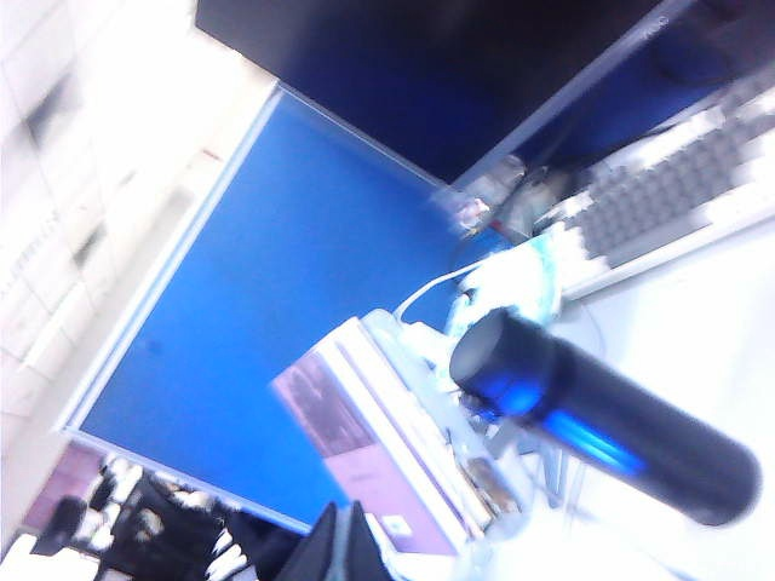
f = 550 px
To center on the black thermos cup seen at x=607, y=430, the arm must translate right.
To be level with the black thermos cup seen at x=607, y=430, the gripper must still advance eight inches.
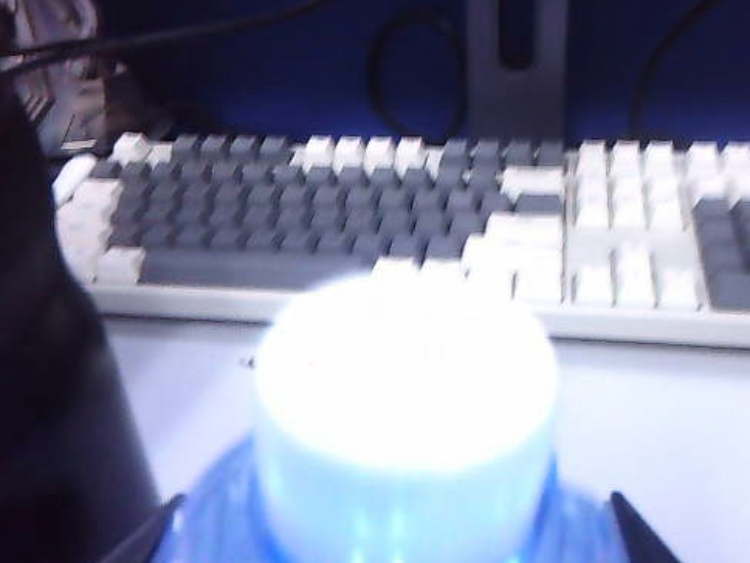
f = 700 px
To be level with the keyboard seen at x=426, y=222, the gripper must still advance ten inches.
